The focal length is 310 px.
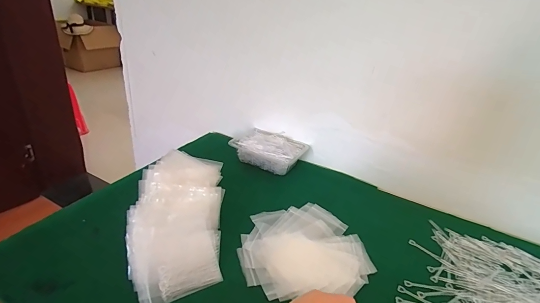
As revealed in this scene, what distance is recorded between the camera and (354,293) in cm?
48.2

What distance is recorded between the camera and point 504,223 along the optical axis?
0.65 metres

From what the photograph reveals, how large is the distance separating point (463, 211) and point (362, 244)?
281 mm

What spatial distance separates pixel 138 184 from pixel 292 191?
322 mm

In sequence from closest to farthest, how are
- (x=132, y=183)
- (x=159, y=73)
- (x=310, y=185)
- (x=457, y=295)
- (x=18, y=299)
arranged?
(x=18, y=299), (x=457, y=295), (x=132, y=183), (x=310, y=185), (x=159, y=73)

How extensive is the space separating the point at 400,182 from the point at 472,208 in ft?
0.49

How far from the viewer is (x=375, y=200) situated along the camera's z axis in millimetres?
711

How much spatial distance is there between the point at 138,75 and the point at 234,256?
72.9 cm

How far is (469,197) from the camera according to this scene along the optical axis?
672 mm

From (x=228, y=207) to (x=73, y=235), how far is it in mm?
266

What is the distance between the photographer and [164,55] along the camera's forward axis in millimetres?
993

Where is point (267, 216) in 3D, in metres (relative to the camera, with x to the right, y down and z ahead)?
(-0.005, 0.128, 0.619)

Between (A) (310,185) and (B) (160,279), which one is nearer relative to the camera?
(B) (160,279)

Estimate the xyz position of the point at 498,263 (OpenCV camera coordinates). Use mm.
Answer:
(414, 203, 569)

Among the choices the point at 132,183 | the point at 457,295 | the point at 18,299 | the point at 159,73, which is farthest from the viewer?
the point at 159,73

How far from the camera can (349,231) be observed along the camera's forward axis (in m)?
0.60

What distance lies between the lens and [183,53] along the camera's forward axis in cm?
101.0

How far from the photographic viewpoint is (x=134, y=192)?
574 millimetres

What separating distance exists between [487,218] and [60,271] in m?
0.79

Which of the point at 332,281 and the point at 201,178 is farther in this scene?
the point at 201,178

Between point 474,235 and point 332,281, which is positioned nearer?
point 332,281

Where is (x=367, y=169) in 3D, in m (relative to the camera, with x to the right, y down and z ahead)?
(0.239, 0.045, 0.772)

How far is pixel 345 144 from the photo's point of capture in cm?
78.9
